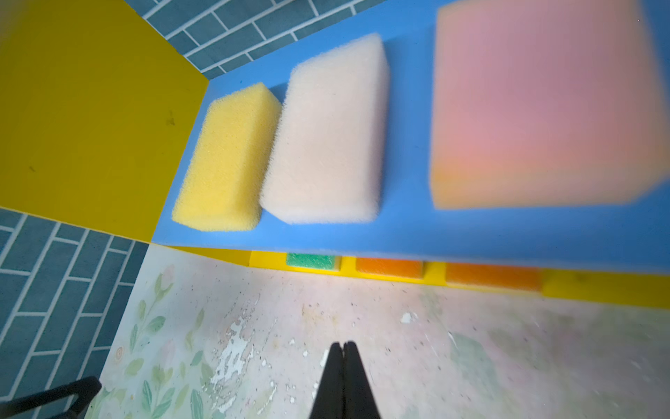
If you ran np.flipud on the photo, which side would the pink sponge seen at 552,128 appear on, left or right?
Right
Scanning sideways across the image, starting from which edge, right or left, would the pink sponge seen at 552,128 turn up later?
Left
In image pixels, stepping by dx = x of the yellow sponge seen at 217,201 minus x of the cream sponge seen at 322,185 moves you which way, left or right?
Left
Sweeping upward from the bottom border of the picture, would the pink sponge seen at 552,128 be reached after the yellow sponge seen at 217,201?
Yes
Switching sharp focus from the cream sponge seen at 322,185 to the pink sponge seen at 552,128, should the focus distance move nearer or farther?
Nearer
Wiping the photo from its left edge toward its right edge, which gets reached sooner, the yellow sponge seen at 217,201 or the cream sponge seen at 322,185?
The yellow sponge
